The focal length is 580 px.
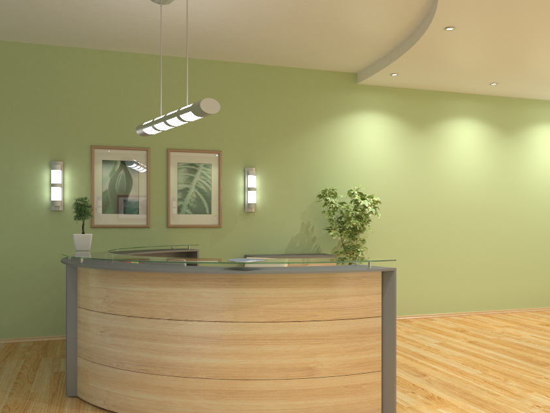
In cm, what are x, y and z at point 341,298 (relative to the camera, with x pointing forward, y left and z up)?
(400, -46, -64)

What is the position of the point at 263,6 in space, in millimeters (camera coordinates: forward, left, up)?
(5704, 113, 1944)

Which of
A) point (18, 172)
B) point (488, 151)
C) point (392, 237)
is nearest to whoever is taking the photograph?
point (18, 172)

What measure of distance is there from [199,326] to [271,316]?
493 mm

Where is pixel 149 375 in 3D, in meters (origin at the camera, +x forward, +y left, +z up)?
(4.06, 0.88, -1.19)

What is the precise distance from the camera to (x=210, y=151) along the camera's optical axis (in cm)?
753

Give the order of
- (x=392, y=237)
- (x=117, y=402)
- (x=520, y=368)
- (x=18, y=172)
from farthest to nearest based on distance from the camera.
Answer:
(x=392, y=237) → (x=18, y=172) → (x=520, y=368) → (x=117, y=402)

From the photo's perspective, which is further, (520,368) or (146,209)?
(146,209)

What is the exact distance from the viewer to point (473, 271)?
8725 mm

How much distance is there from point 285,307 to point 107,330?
137cm

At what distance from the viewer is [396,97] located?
8.40 metres

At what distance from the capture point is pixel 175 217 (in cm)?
739

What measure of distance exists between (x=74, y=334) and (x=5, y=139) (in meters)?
3.20

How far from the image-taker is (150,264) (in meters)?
4.48

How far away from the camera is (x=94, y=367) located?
4390 millimetres

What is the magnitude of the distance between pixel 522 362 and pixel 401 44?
3.76 m

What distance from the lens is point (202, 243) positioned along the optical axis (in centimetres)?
749

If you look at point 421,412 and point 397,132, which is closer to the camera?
point 421,412

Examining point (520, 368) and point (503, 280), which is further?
point (503, 280)

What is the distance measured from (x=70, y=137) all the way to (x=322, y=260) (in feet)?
14.0

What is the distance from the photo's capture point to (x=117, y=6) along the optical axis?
226 inches

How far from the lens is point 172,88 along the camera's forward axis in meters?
7.42

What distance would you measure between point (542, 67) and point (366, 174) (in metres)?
2.61
